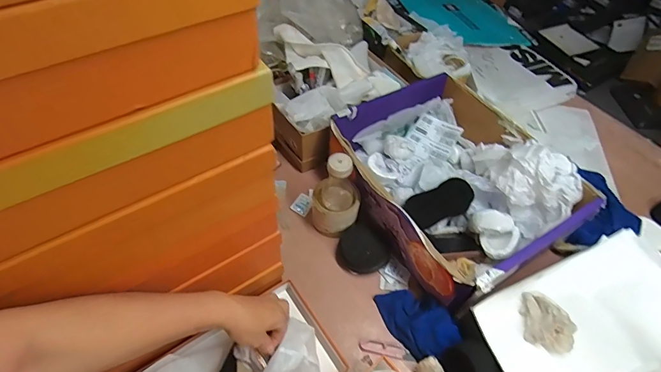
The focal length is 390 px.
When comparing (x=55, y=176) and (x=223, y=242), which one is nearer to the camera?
(x=55, y=176)

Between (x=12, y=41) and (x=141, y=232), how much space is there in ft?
0.660

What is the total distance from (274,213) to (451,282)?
28.8 centimetres

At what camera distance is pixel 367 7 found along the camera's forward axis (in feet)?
3.885

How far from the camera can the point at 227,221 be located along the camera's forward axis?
0.463 metres

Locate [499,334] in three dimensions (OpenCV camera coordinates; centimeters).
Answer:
(25.0, 21.9, 57.5)

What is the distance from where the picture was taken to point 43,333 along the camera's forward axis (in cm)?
31.8

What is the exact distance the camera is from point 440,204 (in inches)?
28.11

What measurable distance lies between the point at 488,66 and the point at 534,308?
2.307 ft

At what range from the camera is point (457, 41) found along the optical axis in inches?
40.42

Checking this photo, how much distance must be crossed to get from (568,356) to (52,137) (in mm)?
696

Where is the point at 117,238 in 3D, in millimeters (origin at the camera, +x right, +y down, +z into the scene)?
(-199, 49, 363)

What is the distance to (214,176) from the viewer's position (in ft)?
1.279

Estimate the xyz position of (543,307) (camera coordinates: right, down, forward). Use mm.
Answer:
(334, 190, 610)

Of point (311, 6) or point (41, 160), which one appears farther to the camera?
point (311, 6)

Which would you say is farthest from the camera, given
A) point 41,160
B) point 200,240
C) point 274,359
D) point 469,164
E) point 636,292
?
point 469,164

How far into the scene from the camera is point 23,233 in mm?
309

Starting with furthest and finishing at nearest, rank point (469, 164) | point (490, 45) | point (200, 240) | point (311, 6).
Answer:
point (490, 45) > point (311, 6) > point (469, 164) > point (200, 240)

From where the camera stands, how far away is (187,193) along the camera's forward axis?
0.382 meters

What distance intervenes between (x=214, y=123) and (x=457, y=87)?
2.173 feet

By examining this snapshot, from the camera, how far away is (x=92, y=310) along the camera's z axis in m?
0.356

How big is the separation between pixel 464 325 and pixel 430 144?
39.4 cm

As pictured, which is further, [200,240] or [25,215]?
[200,240]
